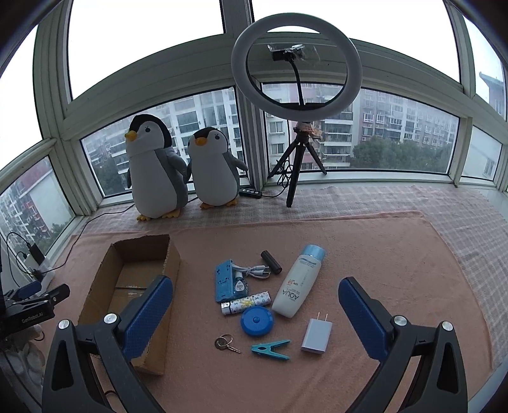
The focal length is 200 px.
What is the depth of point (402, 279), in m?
0.286
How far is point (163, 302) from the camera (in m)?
0.093
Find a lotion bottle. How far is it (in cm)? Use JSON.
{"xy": [298, 283], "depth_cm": 29.8}
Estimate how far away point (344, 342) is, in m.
0.229
